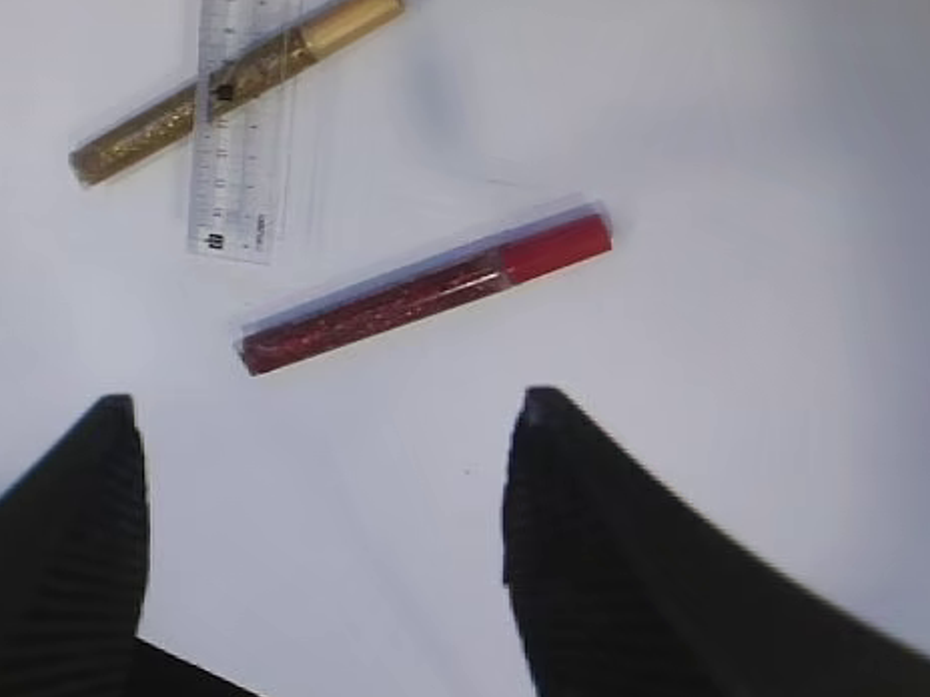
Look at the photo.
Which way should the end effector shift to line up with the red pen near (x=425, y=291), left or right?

Right

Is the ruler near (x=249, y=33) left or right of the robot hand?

Left

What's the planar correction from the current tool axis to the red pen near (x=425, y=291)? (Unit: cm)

3.7 cm right, 8.0 cm down

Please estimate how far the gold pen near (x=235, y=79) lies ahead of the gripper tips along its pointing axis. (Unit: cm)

21.2 cm

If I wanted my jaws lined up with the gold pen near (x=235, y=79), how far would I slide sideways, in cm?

2.3 cm left

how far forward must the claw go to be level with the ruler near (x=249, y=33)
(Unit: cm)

21.6 cm

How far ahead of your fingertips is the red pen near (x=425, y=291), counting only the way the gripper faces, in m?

0.176 m

